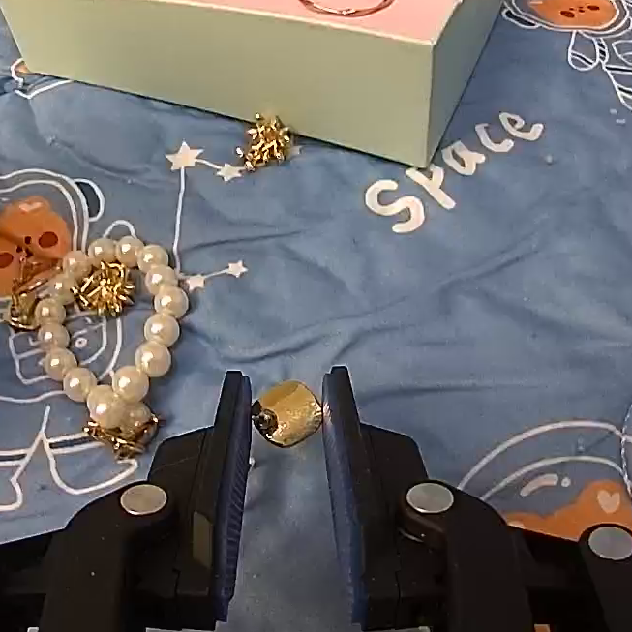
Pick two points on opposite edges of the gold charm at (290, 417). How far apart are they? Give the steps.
Physical size ~ 1.4 cm
Edges: (268, 389), (306, 437)
Size in pixels = sqrt((306 - 268)**2 + (437 - 389)**2) = 61 px
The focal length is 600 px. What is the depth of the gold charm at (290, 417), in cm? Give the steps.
Depth = focal length * physical size / size in pixels = 600 * 1.4 / 61 = 13.8 cm
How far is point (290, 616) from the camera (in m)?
0.116
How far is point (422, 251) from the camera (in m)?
0.175
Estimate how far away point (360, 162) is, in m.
0.201
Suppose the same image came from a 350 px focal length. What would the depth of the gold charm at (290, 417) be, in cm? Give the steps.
Depth = focal length * physical size / size in pixels = 350 * 1.4 / 61 = 8.0 cm
